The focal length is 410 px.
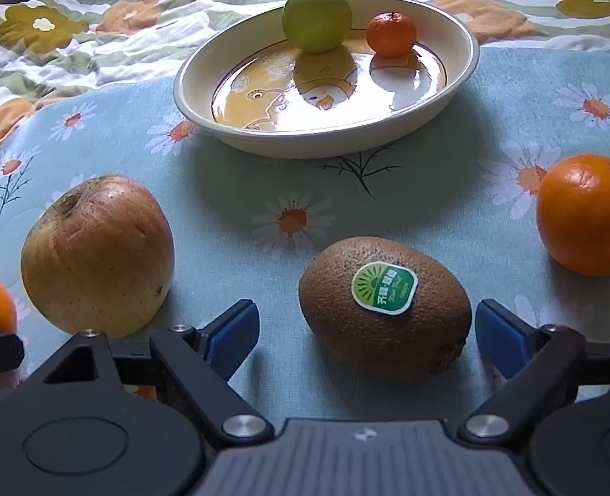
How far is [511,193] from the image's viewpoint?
0.618 feet

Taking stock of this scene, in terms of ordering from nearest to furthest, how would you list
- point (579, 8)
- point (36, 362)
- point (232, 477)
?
point (232, 477)
point (36, 362)
point (579, 8)

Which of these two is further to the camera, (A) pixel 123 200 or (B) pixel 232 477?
(A) pixel 123 200

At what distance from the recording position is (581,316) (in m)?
0.14

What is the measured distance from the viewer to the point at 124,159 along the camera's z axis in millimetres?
268

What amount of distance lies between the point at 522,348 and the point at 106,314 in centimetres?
14.7

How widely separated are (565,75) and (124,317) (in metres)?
0.32

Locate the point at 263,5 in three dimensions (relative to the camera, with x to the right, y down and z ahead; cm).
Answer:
(-11.8, -57.9, 87.5)

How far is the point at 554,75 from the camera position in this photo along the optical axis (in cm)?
24.4

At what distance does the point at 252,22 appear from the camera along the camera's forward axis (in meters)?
0.30

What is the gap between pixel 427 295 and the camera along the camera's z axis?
11.5 cm

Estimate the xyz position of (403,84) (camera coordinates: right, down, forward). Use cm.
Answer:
(6.3, -10.7, 24.9)

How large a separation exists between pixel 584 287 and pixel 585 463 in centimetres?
13.6

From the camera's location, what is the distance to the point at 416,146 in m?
0.22

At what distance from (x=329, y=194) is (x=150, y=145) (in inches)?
5.67

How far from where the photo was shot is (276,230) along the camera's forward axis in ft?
0.66

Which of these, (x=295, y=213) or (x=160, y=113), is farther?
(x=160, y=113)

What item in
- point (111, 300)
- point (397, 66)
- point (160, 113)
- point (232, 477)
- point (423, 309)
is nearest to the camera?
point (232, 477)

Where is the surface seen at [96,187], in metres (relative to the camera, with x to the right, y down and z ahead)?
(-0.088, -0.023, 0.155)

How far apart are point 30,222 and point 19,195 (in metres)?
0.05

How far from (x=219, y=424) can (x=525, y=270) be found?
149mm

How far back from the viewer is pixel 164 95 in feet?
1.03

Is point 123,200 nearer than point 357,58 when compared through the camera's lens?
Yes
